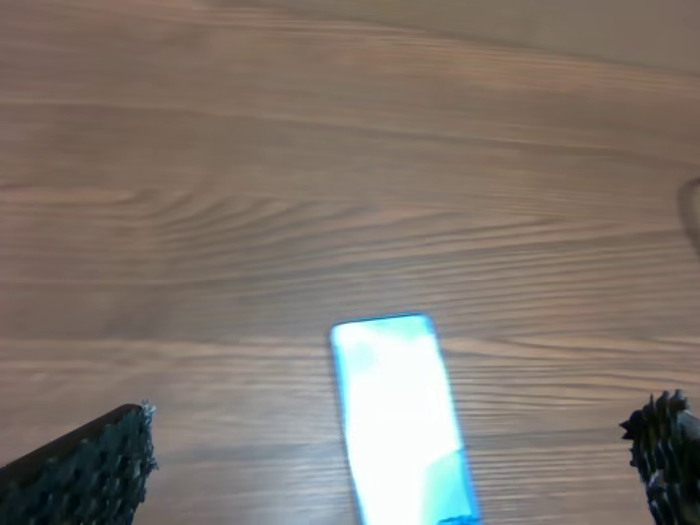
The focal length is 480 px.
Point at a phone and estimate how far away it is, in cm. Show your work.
Pixel: (406, 457)
Edge pixels: (347, 438), (456, 412)
Size in the image = √((456 - 347)² + (438 - 412)²) = 112 px
Real size ≈ 8.0 cm
Depth = focal length · real size / size in the image = 480 · 8.0 / 112 = 34.3 cm
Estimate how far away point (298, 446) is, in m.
0.308
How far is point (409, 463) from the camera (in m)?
0.314
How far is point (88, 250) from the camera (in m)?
0.339
